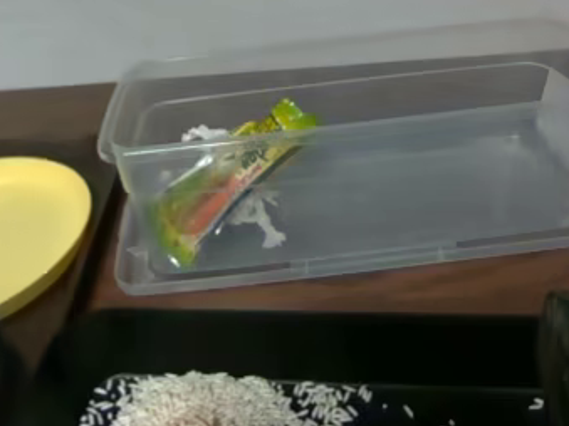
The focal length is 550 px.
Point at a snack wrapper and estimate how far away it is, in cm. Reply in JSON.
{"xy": [200, 198], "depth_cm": 33.6}
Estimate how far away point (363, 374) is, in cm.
26.6
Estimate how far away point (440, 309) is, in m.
0.305
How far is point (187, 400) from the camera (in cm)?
26.4
